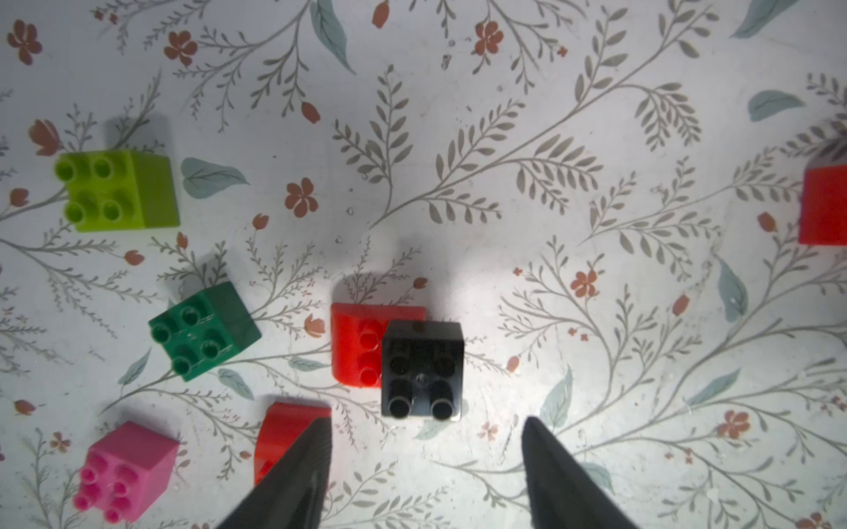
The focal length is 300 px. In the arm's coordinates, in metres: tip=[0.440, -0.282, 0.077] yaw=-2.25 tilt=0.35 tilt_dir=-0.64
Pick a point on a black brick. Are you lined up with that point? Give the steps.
Black brick: at (422, 366)
Going straight down, the gripper lands at: (423, 396)
Offset right in the image ≈ 0.000 m
Offset up in the image ≈ 0.011 m
Image right, in the arm's axes = (cos(yaw), sin(yaw)) = (cos(-2.25), sin(-2.25)) = (-0.628, -0.778)
Image up, in the arm's axes = (-sin(yaw), cos(yaw)) = (0.778, -0.628)
Move = offset right × image right + offset up × image up = 0.000 × (-0.628, -0.778) + 0.011 × (0.778, -0.628) = (0.009, -0.007) m
Goal = tip + move = (0.440, -0.282) + (0.009, -0.007) = (0.449, -0.289) m
Length of the move = √(0.009² + (-0.007)²) = 0.011 m
Lined up (within 0.02 m)? 0.011 < 0.02, so yes
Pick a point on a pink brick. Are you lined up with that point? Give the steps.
Pink brick: at (126, 470)
Going straight down, the gripper lands at: (423, 396)
Offset right in the image ≈ -0.149 m
Offset up in the image ≈ -0.051 m
Image right, in the arm's axes = (cos(yaw), sin(yaw)) = (cos(-2.25), sin(-2.25)) = (-0.628, -0.778)
Image up, in the arm's axes = (-sin(yaw), cos(yaw)) = (0.778, -0.628)
Move = offset right × image right + offset up × image up = -0.149 × (-0.628, -0.778) + (-0.051) × (0.778, -0.628) = (0.054, 0.148) m
Goal = tip + move = (0.440, -0.282) + (0.054, 0.148) = (0.494, -0.134) m
Length of the move = √(0.054² + 0.148²) = 0.158 m
Lined up (within 0.02 m)? 0.158 ≥ 0.02, so no
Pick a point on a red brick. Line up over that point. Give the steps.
Red brick: at (356, 342)
Going straight down, the gripper lands at: (423, 396)
Offset right in the image ≈ -0.031 m
Offset up in the image ≈ 0.013 m
Image right, in the arm's axes = (cos(yaw), sin(yaw)) = (cos(-2.25), sin(-2.25)) = (-0.628, -0.778)
Image up, in the arm's axes = (-sin(yaw), cos(yaw)) = (0.778, -0.628)
Move = offset right × image right + offset up × image up = -0.031 × (-0.628, -0.778) + 0.013 × (0.778, -0.628) = (0.030, 0.016) m
Goal = tip + move = (0.440, -0.282) + (0.030, 0.016) = (0.470, -0.266) m
Length of the move = √(0.030² + 0.016²) = 0.034 m
Lined up to begin with (within 0.02 m)? 0.034 ≥ 0.02, so no
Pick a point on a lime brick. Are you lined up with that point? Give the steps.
Lime brick: at (118, 190)
Going straight down, the gripper lands at: (423, 396)
Offset right in the image ≈ -0.131 m
Offset up in the image ≈ 0.077 m
Image right, in the arm's axes = (cos(yaw), sin(yaw)) = (cos(-2.25), sin(-2.25)) = (-0.628, -0.778)
Image up, in the arm's axes = (-sin(yaw), cos(yaw)) = (0.778, -0.628)
Move = offset right × image right + offset up × image up = -0.131 × (-0.628, -0.778) + 0.077 × (0.778, -0.628) = (0.142, 0.054) m
Goal = tip + move = (0.440, -0.282) + (0.142, 0.054) = (0.582, -0.228) m
Length of the move = √(0.142² + 0.054²) = 0.152 m
Lined up (within 0.02 m)? 0.152 ≥ 0.02, so no
